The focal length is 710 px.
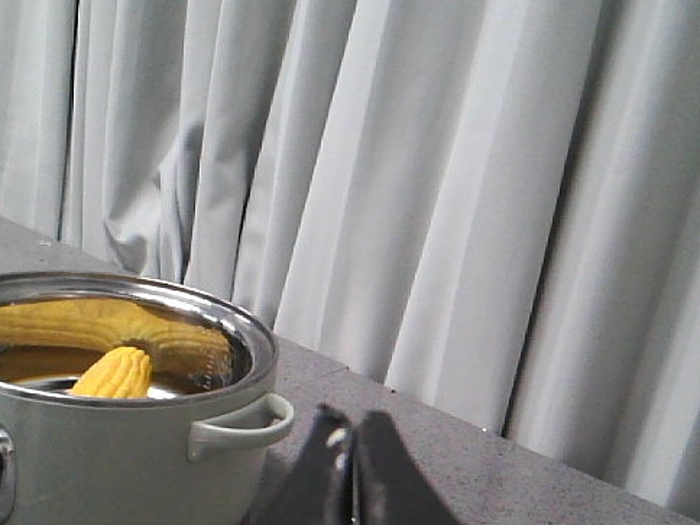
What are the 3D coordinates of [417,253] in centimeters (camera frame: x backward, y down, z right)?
(-84.4, -1.0, 8.0)

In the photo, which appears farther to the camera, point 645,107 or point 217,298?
point 645,107

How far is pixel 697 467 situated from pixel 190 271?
2.233ft

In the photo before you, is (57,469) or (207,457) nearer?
(57,469)

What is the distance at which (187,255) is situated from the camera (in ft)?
3.409

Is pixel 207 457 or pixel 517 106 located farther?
pixel 517 106

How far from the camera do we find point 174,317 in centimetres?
59.2

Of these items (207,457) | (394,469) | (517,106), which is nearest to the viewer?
(394,469)

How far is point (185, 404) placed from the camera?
1.333ft

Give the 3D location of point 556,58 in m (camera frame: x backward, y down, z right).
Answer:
(-0.695, -0.199, 0.202)

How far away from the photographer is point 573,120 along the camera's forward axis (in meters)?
0.720

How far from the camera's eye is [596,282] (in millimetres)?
705

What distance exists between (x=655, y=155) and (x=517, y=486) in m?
0.340

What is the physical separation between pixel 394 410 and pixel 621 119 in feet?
1.247

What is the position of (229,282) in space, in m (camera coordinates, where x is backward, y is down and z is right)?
(-0.994, 0.028, -0.169)

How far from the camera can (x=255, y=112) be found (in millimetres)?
956

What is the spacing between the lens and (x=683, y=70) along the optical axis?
0.654 meters

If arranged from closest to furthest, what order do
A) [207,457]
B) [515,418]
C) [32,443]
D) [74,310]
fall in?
[32,443] → [207,457] → [74,310] → [515,418]

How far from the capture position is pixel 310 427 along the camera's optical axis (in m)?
0.700

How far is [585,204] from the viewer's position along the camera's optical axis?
71.8cm

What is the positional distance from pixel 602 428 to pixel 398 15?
0.496 metres

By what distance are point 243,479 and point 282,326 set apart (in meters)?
0.474

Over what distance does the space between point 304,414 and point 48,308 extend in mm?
279
